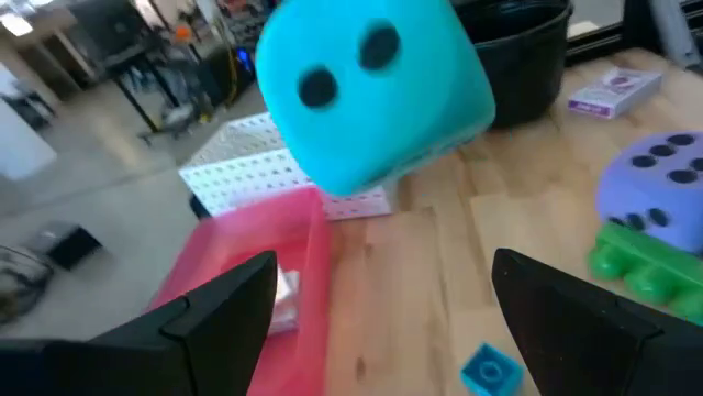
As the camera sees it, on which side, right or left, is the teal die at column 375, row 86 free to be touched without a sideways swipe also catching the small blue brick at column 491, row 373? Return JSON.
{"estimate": "left"}
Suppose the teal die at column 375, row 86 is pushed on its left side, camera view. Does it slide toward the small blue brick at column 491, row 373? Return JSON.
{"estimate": "yes"}
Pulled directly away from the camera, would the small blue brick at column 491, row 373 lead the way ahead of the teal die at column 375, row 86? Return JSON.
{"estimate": "yes"}
